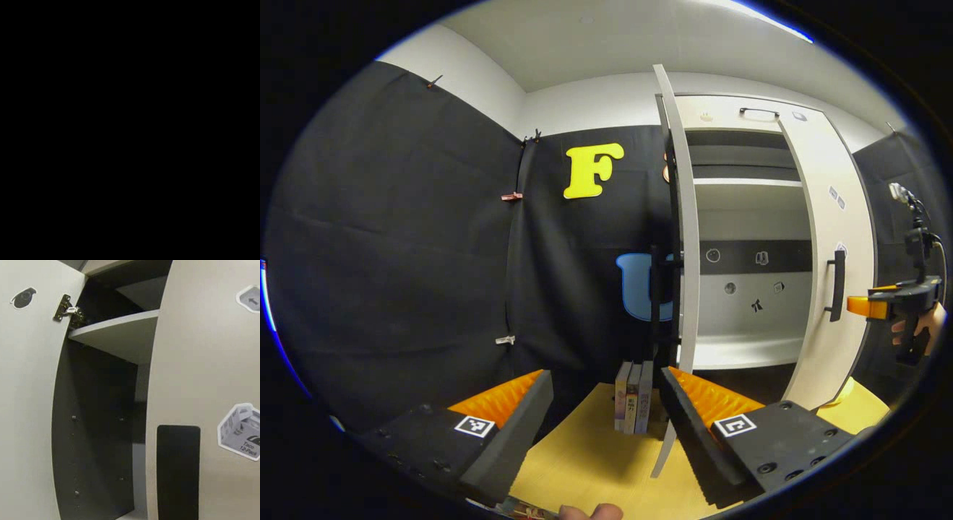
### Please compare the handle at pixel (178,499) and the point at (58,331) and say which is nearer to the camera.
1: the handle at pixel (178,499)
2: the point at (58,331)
1: the handle at pixel (178,499)

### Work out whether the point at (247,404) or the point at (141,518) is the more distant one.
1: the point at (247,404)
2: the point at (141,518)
2: the point at (141,518)

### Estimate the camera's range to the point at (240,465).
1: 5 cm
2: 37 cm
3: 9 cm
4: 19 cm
4: 19 cm

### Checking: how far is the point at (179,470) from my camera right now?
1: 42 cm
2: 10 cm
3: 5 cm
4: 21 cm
4: 21 cm

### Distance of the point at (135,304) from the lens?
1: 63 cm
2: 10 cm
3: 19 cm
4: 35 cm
1: 63 cm

